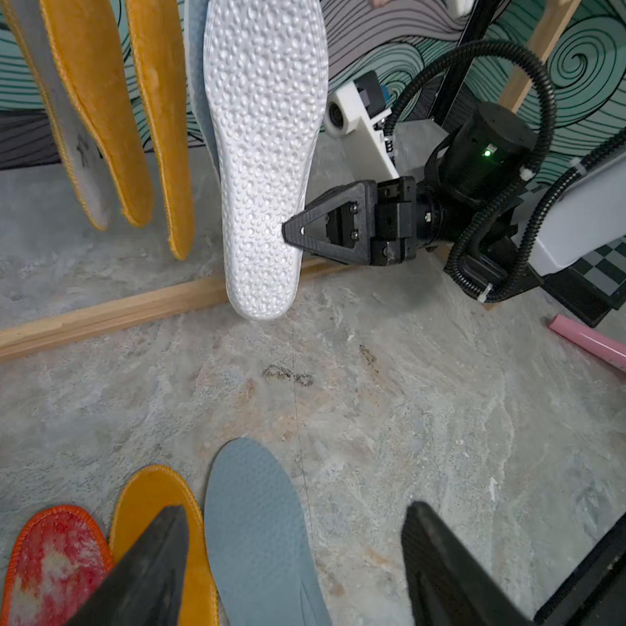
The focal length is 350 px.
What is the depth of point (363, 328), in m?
0.438
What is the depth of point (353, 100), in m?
0.284
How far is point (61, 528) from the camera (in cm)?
26.7
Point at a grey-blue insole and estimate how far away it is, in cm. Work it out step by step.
Position in the image: (255, 527)
Edges: (207, 551), (304, 527)
Span in pixels = √((304 − 207)² + (551 − 527)²) = 100 px
Actual span ≈ 8.2 cm
Depth = focal length × actual span ÷ span in pixels = 350 × 8.2 ÷ 100 = 28.7 cm
